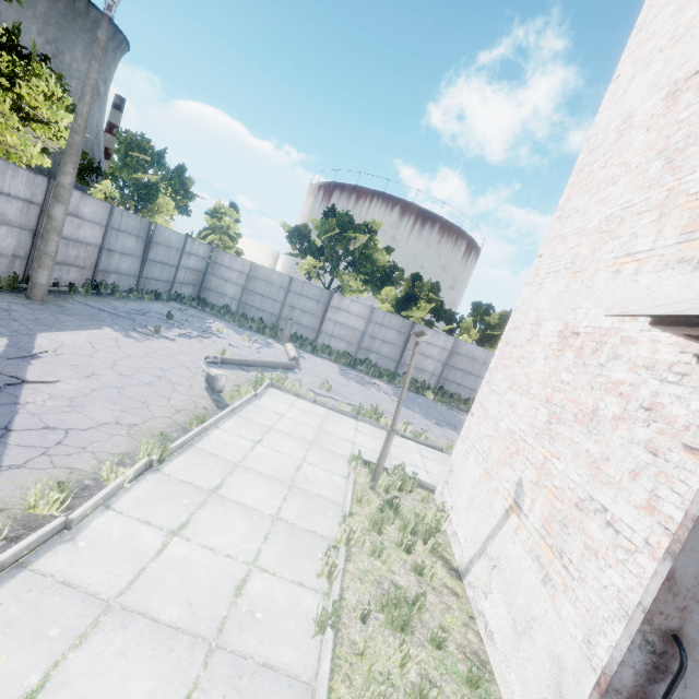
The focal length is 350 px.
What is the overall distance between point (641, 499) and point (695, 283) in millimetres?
2061

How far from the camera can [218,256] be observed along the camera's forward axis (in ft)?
77.8

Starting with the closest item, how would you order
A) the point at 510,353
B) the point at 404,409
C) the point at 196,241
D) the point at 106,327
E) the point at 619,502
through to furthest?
1. the point at 619,502
2. the point at 510,353
3. the point at 106,327
4. the point at 404,409
5. the point at 196,241

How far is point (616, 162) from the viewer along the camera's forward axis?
215 inches

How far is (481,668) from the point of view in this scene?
12.0 ft

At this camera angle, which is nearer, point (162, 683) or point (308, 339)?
point (162, 683)

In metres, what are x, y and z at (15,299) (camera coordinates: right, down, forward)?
(-9.90, -1.48, 10.38)

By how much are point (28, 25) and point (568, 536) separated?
117 m

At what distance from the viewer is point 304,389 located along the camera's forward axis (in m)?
12.3

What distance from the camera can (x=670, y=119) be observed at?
4.55 metres

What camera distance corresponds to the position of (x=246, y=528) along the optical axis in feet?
15.6

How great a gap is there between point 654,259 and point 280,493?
599 centimetres

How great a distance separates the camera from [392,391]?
17641mm

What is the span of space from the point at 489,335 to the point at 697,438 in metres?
24.5

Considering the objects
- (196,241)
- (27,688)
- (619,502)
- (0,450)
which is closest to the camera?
(27,688)

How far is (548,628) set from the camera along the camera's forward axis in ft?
11.3

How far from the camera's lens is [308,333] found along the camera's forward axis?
23.8 meters

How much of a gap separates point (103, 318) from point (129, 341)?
2283 millimetres

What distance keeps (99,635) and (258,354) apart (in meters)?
12.3

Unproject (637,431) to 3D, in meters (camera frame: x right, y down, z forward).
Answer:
(2.71, 0.78, 3.29)

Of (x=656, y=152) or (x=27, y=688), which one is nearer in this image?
(x=27, y=688)

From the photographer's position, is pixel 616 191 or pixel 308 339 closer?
pixel 616 191

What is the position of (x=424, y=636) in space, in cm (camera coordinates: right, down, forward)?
(88, 336, 410)
